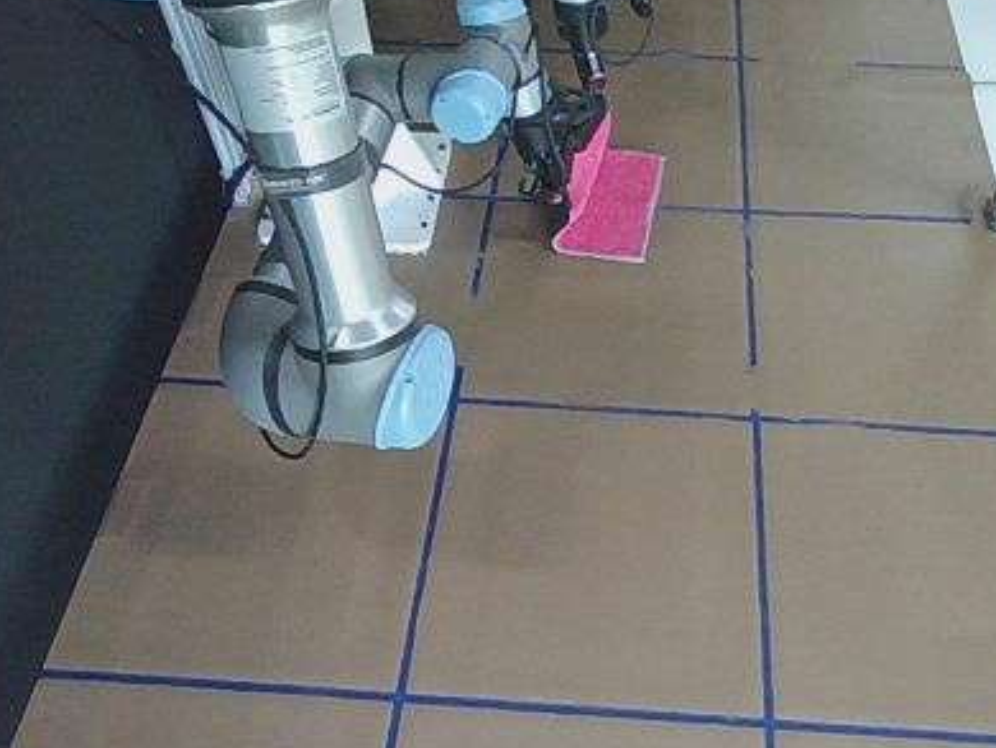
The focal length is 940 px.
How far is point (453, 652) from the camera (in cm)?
105.9
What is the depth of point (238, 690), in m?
1.033
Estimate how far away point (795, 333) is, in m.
1.334
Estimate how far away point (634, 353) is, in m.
1.309
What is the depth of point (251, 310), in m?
0.919
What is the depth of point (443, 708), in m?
1.023
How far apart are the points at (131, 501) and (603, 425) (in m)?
0.598
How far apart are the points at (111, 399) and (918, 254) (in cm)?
119.5
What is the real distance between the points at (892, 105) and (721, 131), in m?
0.312
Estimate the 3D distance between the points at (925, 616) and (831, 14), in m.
1.233
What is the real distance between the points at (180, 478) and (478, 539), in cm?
39.1
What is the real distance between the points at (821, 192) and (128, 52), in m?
1.029
